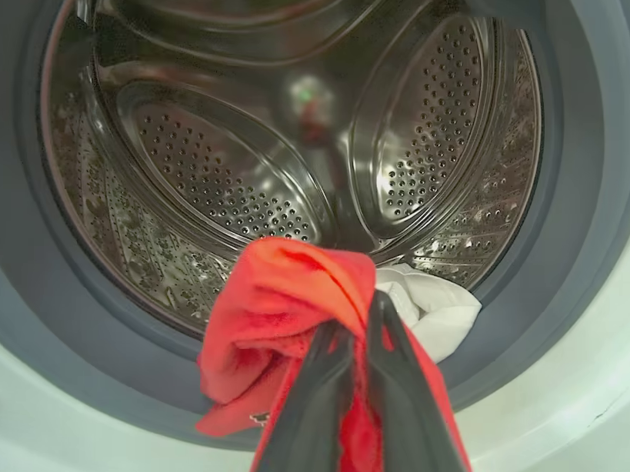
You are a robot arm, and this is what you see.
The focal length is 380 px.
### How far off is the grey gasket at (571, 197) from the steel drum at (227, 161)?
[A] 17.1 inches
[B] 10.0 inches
A

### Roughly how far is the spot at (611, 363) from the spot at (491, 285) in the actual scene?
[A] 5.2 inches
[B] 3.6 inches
B

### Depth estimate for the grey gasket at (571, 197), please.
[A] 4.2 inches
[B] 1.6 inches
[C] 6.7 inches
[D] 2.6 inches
C

